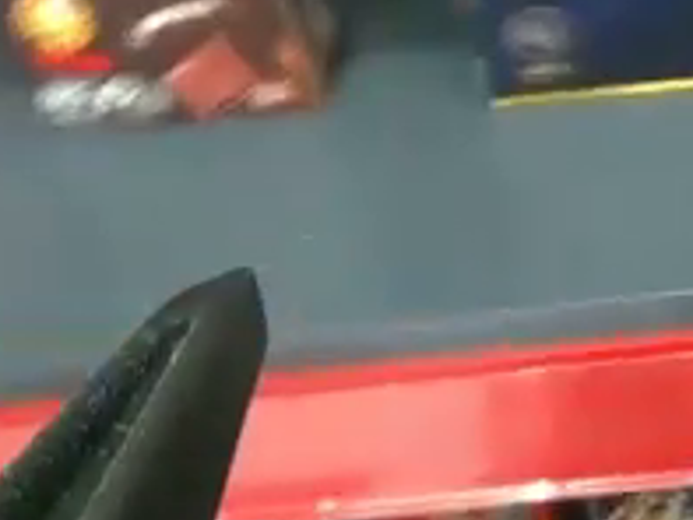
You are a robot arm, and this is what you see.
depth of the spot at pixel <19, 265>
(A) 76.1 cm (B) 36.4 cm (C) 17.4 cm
B
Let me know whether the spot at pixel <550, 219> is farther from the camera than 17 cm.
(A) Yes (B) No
A
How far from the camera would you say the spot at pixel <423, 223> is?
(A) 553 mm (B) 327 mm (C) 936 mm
B
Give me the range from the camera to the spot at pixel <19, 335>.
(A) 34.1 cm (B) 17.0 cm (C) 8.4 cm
A
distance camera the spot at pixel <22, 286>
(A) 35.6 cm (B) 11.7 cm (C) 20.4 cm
A
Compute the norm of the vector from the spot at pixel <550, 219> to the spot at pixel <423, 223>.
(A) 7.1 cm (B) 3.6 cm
B
